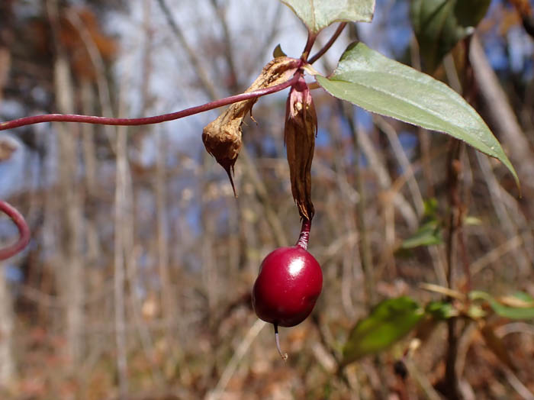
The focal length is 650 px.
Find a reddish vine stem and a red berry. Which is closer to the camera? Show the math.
Reddish vine stem: at (328, 43), depth ≈ 14.6 cm
Red berry: at (287, 286), depth ≈ 12.5 cm
Depths: 12.5 < 14.6
Closer to the camera: red berry
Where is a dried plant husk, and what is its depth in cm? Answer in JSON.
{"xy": [300, 145], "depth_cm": 13.4}
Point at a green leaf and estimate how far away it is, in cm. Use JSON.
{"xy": [409, 98], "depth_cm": 12.9}
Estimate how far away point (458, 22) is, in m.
0.18
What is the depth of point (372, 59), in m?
0.14
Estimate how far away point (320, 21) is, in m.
0.14
